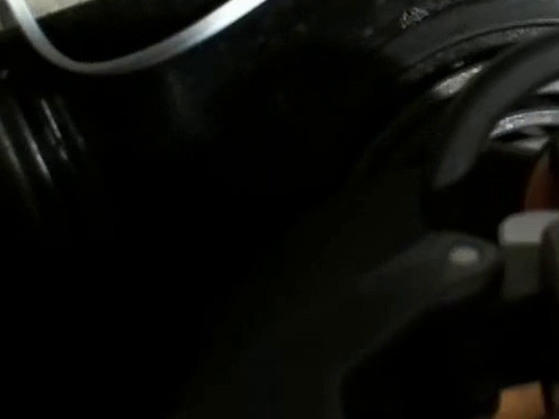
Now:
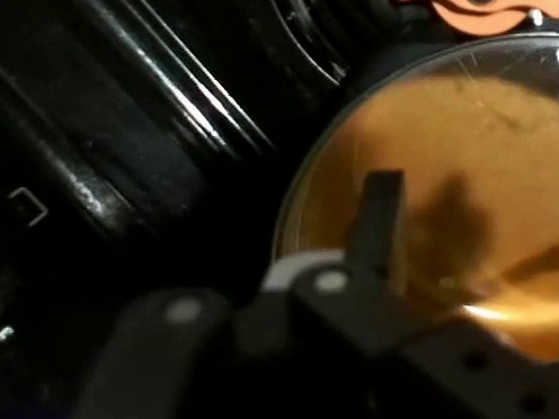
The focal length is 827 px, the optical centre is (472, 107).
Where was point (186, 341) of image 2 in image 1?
on the gripper
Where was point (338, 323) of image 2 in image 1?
on the gripper
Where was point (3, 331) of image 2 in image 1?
out of view
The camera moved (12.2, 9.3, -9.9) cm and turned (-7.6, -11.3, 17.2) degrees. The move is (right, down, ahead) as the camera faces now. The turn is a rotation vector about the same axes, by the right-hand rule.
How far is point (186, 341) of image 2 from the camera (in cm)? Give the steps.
In image 1: it moves with the camera, so can't triangulate
Estimated depth ≈ 10.1 cm
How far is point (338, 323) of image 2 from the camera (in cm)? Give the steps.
In image 1: it moves with the camera, so can't triangulate
Estimated depth ≈ 10.6 cm
